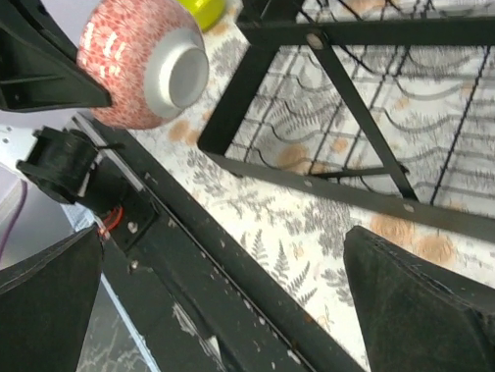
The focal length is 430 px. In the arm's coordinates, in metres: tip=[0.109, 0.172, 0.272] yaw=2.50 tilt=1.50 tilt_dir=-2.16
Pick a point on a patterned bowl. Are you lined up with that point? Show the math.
Patterned bowl: at (138, 51)
Where the gripper would land if lowered vertically: (413, 362)
Offset right in the picture: about -0.079 m
Offset up in the picture: about 0.167 m
Picture right, in the arm's axes = (cos(yaw), sin(yaw)) = (cos(2.50), sin(2.50)) = (-0.801, 0.598)
Picture up, in the arm's axes = (-sin(yaw), cos(yaw)) = (-0.598, -0.801)
Move = offset right * picture right + offset up * picture up = -0.079 * (-0.801, 0.598) + 0.167 * (-0.598, -0.801) = (-0.037, -0.181) m
New position = tip + move = (0.109, 0.172) + (-0.037, -0.181) = (0.072, -0.009) m
Length of the move = sqrt((-0.037)^2 + (-0.181)^2) = 0.185 m
Lined up (within 0.02 m)? 0.185 >= 0.02, so no
